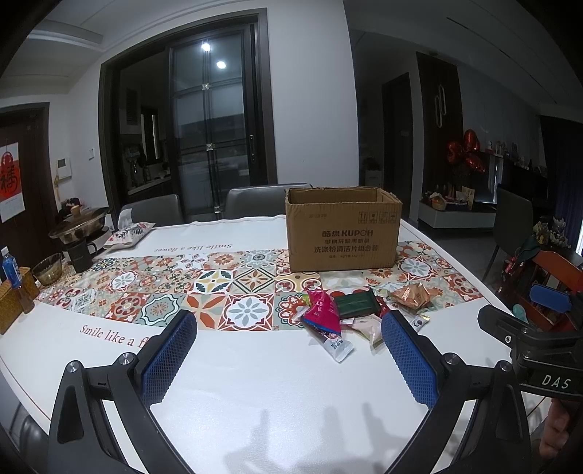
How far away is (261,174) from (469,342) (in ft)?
5.251

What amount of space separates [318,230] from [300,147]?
1212 mm

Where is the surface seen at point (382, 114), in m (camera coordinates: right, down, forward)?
(1.532, -2.178, 2.949)

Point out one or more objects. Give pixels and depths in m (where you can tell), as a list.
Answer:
- dark glass door [211, 127]
- pink packet [323, 313]: 0.298 m
- glass bowl [47, 268]
- white sachet [336, 345]: 0.277 m
- dark mug [80, 255]
- blue bottle [10, 268]

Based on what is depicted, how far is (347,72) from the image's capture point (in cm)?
119.0

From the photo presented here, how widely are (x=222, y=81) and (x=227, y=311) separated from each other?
5.568ft

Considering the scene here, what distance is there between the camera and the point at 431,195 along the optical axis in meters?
2.075

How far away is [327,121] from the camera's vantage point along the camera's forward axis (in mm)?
1362

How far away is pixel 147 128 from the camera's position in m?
2.791

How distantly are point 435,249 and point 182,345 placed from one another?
0.636 meters

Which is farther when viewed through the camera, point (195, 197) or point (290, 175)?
point (195, 197)

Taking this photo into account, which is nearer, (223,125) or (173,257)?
(173,257)

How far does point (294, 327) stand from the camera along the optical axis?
1.094ft

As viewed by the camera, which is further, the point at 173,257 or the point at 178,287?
the point at 173,257

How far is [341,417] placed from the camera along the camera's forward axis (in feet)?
0.634

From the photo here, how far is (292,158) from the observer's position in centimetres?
147.9

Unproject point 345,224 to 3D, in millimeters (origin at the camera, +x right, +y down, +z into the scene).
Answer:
(109, -45, 421)

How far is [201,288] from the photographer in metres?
0.440
